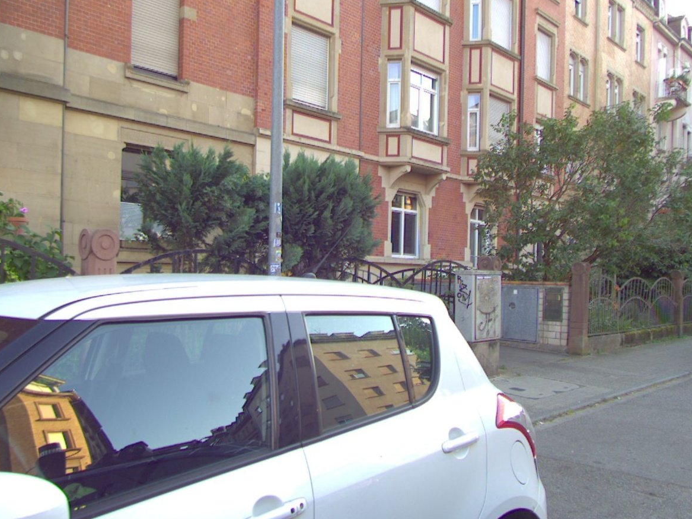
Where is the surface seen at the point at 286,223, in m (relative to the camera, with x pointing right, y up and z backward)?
(-0.66, 0.39, -6.47)

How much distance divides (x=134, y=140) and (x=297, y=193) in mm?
6316

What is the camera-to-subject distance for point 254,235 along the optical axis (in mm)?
6518

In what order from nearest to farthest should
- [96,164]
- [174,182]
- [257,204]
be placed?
[174,182] → [257,204] → [96,164]

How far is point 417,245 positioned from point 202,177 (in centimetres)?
1360

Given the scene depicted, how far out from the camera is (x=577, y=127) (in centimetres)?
1264

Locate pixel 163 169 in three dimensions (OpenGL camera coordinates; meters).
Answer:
(-1.85, 0.88, -5.80)

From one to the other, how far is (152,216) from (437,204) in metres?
14.1

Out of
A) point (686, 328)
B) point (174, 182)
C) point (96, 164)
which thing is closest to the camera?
point (174, 182)

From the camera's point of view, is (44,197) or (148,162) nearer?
(148,162)

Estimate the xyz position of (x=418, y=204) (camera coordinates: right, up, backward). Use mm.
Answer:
(2218, 1635, -18825)

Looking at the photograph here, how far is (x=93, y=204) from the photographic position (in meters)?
10.7

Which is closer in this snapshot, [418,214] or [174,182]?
[174,182]

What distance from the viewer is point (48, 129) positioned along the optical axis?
9.81 metres

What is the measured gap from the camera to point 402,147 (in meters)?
17.0

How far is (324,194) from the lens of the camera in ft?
21.4

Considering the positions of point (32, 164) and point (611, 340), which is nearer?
point (32, 164)

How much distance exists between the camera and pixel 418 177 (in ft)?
60.3

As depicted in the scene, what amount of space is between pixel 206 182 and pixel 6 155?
5332 mm

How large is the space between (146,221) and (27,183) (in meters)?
4.85

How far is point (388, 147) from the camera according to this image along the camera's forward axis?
672 inches

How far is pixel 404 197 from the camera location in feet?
59.9

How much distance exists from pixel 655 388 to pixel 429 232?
34.4 ft
